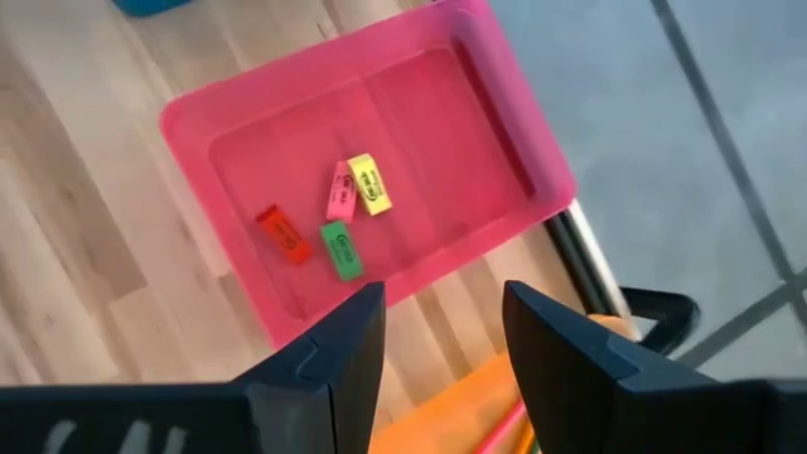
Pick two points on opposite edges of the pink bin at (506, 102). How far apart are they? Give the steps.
True size: about 27.1 cm
Edges: (218, 234), (526, 83)
Size in pixels = sqrt((526 - 218)^2 + (234 - 83)^2) = 343 px
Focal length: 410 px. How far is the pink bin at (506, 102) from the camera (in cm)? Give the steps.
Depth = focal length * true size / size in pixels = 410 * 27.1 / 343 = 32.4 cm
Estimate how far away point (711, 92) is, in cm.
154.7
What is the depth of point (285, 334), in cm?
32.6
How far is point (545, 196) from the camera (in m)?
0.353
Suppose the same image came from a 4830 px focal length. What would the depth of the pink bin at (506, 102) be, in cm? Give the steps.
Depth = focal length * true size / size in pixels = 4830 * 27.1 / 343 = 381.6 cm
